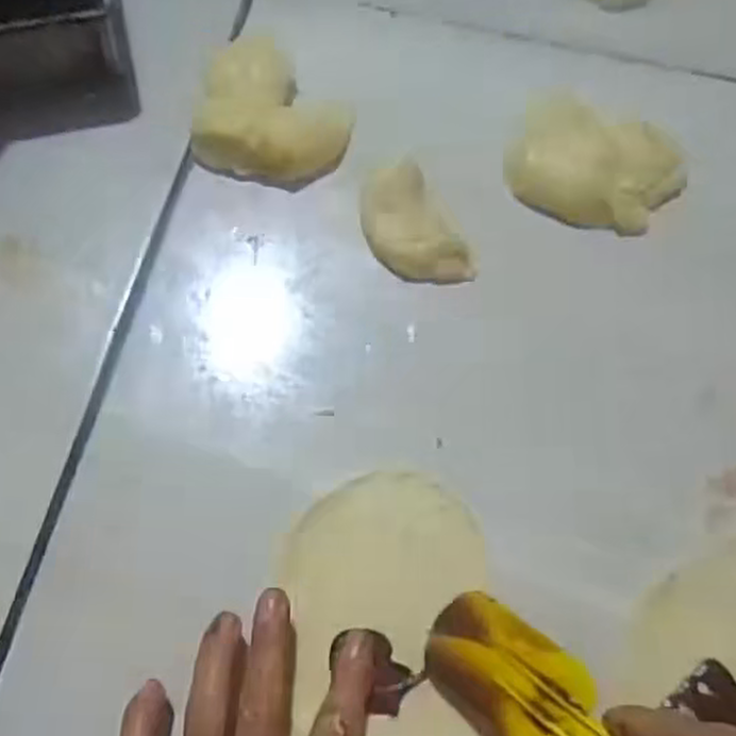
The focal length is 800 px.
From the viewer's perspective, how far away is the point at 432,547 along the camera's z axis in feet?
1.26

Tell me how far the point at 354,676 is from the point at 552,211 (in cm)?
25.7

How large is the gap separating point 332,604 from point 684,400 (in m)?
0.21

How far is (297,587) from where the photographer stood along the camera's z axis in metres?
0.37

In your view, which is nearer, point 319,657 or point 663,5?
point 319,657

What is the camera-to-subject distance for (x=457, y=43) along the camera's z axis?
48.8 cm

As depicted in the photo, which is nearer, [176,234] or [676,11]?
[176,234]

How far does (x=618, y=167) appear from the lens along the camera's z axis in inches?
17.25

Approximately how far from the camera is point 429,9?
493 mm

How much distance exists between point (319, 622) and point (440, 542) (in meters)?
0.07

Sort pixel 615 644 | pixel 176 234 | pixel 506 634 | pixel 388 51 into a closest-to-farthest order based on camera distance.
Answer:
1. pixel 506 634
2. pixel 615 644
3. pixel 176 234
4. pixel 388 51

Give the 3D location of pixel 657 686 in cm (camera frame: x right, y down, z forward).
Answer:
(12.8, 14.2, 37.1)

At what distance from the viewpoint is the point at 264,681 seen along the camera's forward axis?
33.5 centimetres

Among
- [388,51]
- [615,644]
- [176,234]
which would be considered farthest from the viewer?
[388,51]

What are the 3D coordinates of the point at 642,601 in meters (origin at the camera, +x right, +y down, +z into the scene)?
(0.127, 0.109, 0.386)

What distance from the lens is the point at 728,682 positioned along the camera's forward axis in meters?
0.37

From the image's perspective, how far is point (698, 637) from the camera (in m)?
0.38

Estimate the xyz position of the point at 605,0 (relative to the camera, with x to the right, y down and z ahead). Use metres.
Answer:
(0.141, -0.221, 0.494)

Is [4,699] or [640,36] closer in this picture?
[4,699]

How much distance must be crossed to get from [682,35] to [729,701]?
1.197ft

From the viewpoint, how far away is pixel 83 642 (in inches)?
14.80

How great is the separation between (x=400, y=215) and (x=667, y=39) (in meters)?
0.20

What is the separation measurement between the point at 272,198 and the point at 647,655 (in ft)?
0.97
